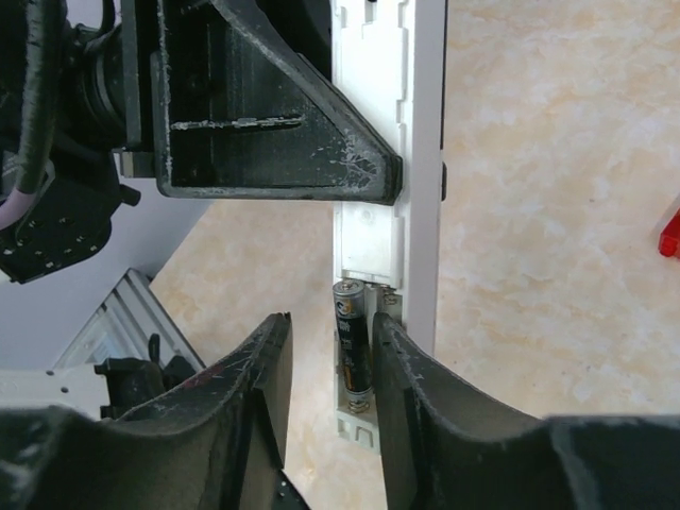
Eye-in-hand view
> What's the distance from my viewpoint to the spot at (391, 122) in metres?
0.129
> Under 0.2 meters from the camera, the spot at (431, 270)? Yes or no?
yes
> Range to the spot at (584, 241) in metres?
0.415
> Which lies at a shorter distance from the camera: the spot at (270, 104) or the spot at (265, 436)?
spot at (265, 436)
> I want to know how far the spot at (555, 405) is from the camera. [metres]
0.377
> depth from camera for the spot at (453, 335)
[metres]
0.442
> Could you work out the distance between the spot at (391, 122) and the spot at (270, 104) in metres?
0.042
